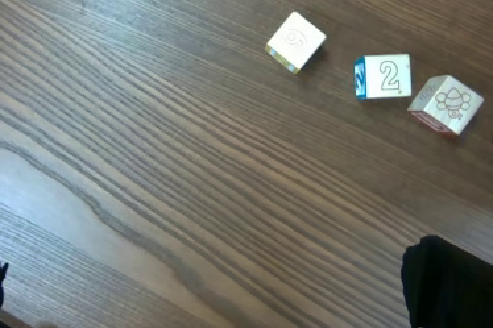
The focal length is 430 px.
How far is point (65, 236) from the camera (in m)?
0.34
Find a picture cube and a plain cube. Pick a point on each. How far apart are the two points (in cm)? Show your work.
Picture cube: at (447, 103), depth ~ 28.7 cm
Plain cube: at (382, 70), depth ~ 29.2 cm
Offset in the image plane ~ 4.8 cm
Depth offset = 29.2 - 28.7 = 0.5 cm
Straight-line distance = sqrt(offset in the image plane**2 + depth offset**2) = sqrt(4.8**2 + 0.5**2) = 4.8 cm
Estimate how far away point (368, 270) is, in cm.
31.8
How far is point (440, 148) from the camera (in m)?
0.32
